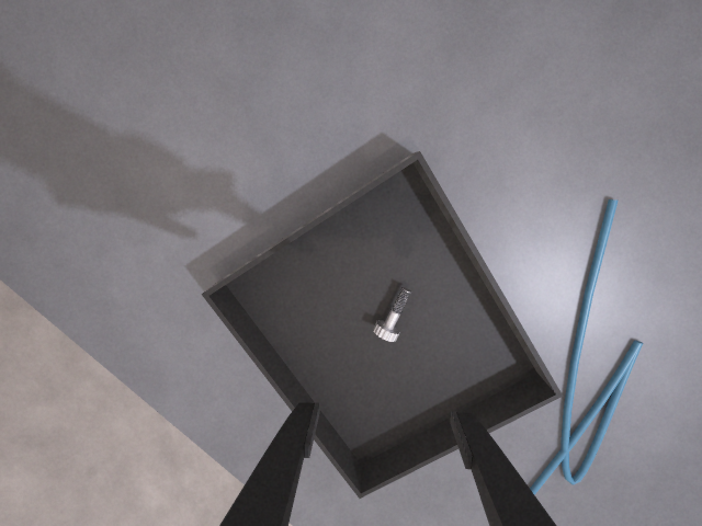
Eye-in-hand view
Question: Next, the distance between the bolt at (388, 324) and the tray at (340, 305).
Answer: 1.6 in

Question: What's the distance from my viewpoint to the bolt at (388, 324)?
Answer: 10.8 in

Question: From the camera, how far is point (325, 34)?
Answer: 9.6 in

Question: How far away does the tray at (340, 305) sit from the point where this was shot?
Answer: 11.2 in

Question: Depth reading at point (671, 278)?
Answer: 10.9 in

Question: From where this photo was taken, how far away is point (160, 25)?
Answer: 9.6 in

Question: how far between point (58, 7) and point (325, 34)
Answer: 6.8 in

